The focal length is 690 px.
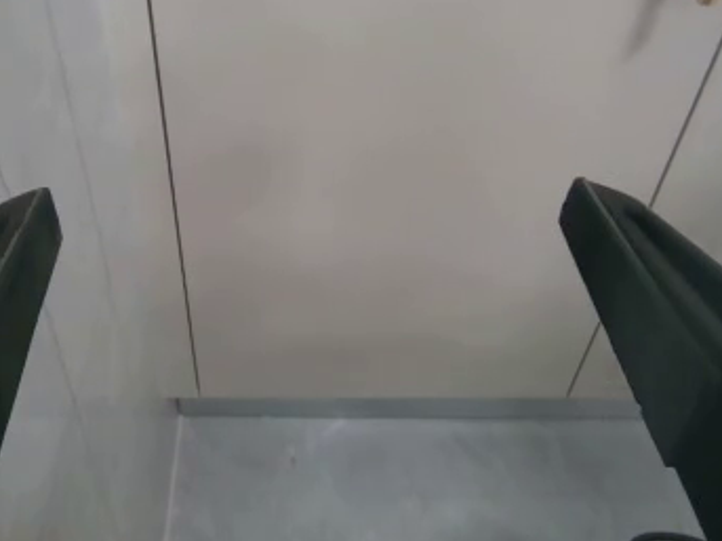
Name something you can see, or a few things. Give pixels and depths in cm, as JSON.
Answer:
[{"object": "cabinet door", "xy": [411, 125], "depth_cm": 56.7}]

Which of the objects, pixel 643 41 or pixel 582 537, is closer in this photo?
pixel 643 41

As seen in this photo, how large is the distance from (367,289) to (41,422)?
36.6 cm

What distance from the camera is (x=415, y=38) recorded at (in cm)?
51.8

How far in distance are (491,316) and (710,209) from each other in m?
0.22

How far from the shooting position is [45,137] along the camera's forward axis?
0.38 metres

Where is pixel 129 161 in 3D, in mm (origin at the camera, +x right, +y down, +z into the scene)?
(-196, -92, 555)

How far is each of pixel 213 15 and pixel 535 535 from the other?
2.173ft

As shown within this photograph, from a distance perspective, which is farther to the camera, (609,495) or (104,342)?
(609,495)

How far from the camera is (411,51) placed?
1.720 feet

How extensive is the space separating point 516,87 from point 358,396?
0.39m

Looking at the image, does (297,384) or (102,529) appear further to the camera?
(297,384)

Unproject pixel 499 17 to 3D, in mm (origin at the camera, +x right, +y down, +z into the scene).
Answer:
(101, -188, 516)

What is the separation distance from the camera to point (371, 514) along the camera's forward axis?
0.80 metres

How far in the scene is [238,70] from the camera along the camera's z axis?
0.52 meters

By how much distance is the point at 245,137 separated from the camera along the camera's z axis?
55.5 cm

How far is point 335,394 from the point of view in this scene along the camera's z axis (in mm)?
786

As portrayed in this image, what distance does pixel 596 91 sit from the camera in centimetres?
56.9
